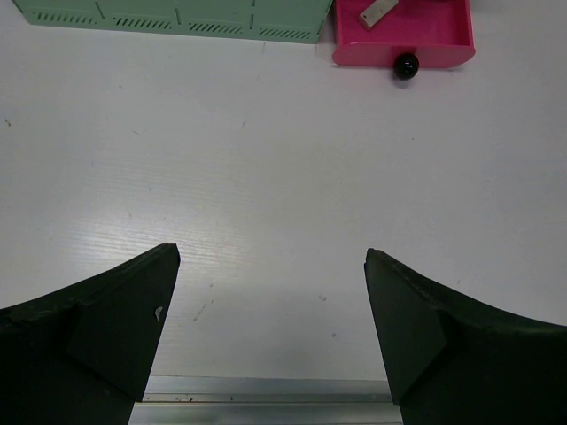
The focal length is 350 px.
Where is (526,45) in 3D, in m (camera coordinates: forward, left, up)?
(0.478, -0.338, 0.236)

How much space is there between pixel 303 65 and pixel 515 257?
0.345 meters

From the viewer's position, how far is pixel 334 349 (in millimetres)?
364

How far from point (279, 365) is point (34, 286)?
25.2 cm

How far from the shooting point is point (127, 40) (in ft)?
1.280

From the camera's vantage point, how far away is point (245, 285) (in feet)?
1.189

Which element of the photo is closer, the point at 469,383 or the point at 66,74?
the point at 469,383

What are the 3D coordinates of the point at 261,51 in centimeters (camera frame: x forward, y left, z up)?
(41.3, 2.6, 19.6)

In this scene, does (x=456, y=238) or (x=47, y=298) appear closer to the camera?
(x=47, y=298)

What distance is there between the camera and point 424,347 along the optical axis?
3.38 inches

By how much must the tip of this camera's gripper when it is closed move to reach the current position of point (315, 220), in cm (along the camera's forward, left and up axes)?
(23.7, -4.2, 1.2)

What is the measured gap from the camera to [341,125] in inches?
16.23

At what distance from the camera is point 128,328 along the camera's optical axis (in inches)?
4.12

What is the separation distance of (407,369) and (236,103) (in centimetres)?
35.7

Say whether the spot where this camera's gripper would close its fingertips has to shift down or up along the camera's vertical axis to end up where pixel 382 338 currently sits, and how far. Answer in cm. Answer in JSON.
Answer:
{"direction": "down", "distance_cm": 2.7}

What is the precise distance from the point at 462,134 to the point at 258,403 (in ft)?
1.295

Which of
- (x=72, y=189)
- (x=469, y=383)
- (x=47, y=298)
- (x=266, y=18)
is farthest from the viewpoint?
(x=266, y=18)

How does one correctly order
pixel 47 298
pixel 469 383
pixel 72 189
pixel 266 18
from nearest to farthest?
pixel 469 383 < pixel 47 298 < pixel 72 189 < pixel 266 18

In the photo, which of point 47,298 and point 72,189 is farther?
point 72,189

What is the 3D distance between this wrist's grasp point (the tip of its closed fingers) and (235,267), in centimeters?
22.2

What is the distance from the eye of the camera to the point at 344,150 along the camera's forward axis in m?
0.407

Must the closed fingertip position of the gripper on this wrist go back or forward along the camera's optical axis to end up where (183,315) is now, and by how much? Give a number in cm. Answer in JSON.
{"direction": "forward", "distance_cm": 19.9}

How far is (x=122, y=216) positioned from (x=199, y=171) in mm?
92

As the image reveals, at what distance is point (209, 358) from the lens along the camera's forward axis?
0.345 m

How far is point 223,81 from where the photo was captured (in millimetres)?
399

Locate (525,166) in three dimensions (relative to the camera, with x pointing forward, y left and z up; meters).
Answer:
(0.442, -0.311, 0.063)

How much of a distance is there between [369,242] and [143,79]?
0.311 meters
